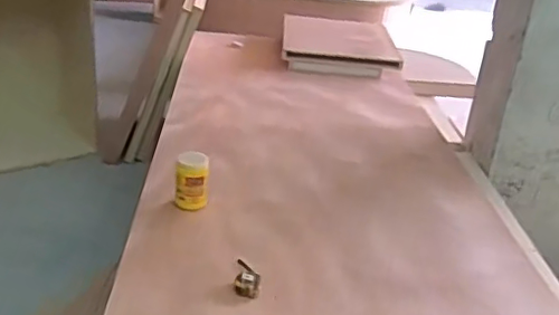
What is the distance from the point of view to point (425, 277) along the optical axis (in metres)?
1.631

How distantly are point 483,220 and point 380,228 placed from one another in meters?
0.303

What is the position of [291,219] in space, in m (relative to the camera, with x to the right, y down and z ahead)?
(0.034, 0.182, 1.850)

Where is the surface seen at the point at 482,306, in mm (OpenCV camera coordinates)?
(483, 355, 1518)

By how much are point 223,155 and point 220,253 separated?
1.794ft

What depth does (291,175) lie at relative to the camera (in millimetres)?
2032

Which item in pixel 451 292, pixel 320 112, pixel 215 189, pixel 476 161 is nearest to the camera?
pixel 451 292

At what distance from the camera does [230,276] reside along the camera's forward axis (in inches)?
61.74

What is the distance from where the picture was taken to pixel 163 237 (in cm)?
167.5

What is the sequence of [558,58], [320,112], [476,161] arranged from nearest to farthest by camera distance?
[558,58] → [476,161] → [320,112]

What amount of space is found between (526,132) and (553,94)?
0.161m

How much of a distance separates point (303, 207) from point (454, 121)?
1.235 metres

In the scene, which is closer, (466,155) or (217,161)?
(217,161)

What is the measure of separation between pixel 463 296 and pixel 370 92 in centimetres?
143.7

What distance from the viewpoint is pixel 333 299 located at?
60.43 inches

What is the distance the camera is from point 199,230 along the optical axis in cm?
173.9

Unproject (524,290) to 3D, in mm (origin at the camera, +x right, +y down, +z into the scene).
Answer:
(601, 327, 1563)

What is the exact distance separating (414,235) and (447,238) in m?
0.092

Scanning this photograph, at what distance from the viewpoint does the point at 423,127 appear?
2.483 meters

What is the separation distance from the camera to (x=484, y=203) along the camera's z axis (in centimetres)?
193.4

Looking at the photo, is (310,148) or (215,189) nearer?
(215,189)

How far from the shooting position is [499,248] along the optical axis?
5.649 ft

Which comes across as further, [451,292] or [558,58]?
[558,58]
